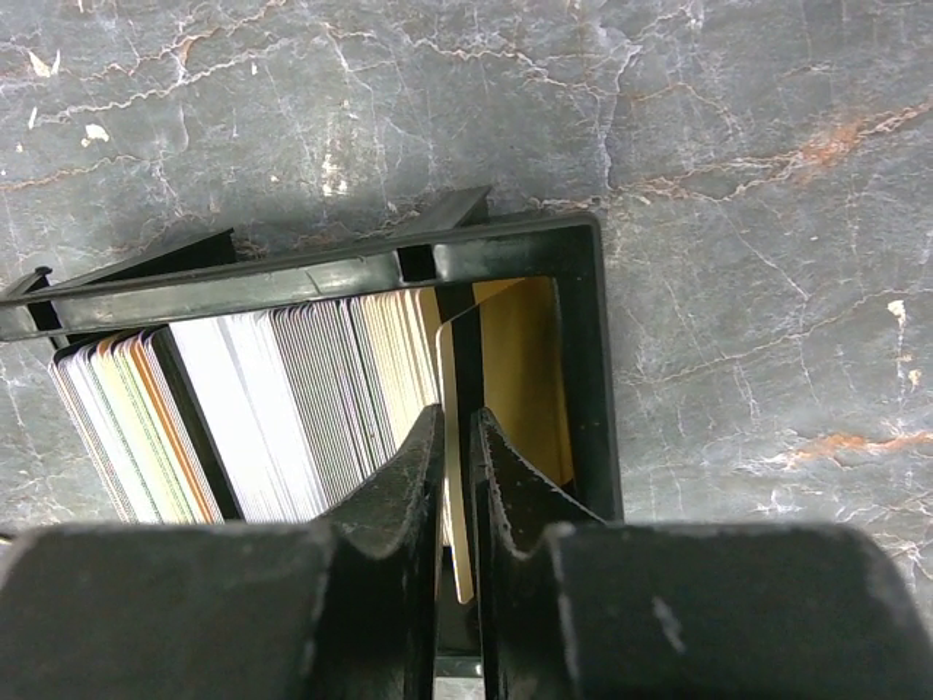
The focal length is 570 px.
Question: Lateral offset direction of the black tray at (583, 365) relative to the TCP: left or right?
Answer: Right

